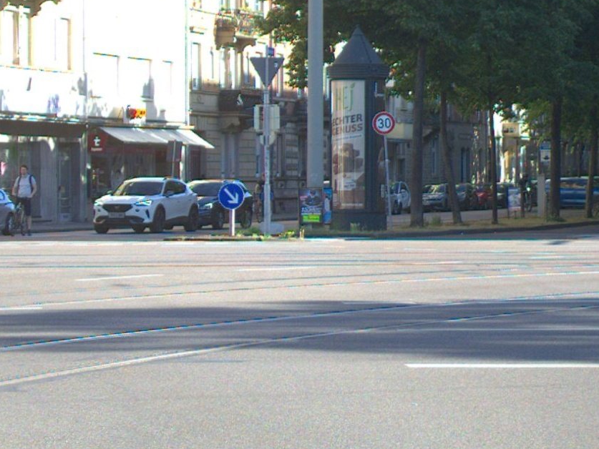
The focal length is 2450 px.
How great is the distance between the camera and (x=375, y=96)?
65005 mm

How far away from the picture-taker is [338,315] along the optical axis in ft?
73.3

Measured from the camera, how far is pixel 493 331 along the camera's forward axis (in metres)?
19.9

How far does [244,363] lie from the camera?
17063mm

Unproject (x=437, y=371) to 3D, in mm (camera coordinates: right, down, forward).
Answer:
(939, 992, 16673)

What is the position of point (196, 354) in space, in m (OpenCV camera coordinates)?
(-0.74, 0.93, 17.60)

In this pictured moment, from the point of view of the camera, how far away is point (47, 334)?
19.6m

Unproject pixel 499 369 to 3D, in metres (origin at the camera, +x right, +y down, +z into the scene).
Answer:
(1.37, 0.99, 16.78)

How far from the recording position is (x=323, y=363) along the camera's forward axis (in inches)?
675

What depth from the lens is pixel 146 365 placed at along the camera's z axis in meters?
16.9

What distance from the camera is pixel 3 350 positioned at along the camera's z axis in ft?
59.5

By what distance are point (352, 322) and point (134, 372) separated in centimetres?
502

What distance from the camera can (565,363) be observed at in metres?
17.5

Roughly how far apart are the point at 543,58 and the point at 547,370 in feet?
202
